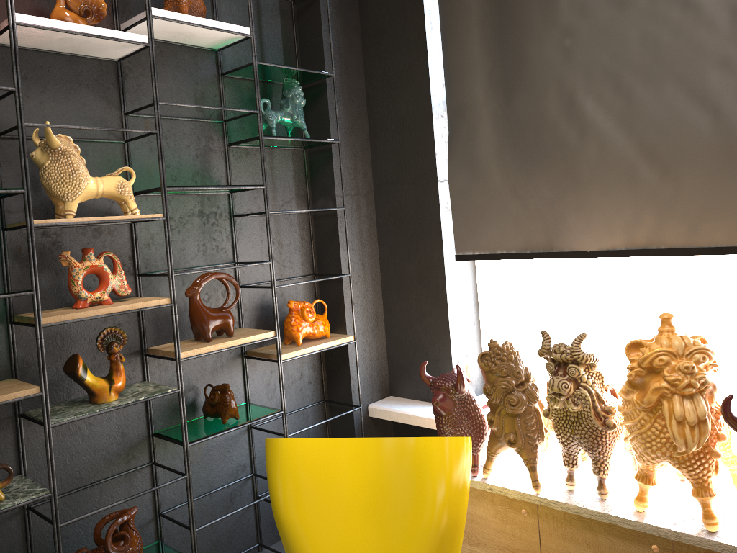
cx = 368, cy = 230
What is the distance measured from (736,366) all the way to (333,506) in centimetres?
180

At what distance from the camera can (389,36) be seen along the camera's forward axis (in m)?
3.36

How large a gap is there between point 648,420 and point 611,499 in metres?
0.42

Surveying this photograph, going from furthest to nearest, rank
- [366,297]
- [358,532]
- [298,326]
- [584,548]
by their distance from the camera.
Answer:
[366,297]
[298,326]
[584,548]
[358,532]

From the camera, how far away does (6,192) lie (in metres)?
2.06

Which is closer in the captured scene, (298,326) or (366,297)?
(298,326)

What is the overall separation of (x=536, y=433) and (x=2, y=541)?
1.93 metres

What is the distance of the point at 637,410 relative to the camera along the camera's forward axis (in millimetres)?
1924

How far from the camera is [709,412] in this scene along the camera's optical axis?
183 cm

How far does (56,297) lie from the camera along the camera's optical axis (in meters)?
2.42

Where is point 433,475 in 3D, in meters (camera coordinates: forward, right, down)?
(1.81, 0.19, 0.70)

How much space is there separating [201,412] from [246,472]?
405 mm

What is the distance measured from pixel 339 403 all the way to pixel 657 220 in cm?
179

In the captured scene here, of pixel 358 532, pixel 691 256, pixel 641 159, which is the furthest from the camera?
pixel 691 256

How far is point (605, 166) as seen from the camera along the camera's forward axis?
2.61 m

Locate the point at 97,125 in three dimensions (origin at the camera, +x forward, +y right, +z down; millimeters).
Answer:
(2569, -1094, -422)

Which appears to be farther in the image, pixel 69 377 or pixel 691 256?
pixel 691 256

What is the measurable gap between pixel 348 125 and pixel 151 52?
3.89 ft

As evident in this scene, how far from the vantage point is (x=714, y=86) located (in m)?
2.35

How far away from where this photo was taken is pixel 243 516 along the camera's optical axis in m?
2.99

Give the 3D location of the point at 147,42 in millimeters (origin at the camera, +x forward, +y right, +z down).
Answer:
(2461, -856, -727)

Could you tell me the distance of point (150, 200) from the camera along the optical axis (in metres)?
2.72

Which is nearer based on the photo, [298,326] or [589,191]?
[589,191]
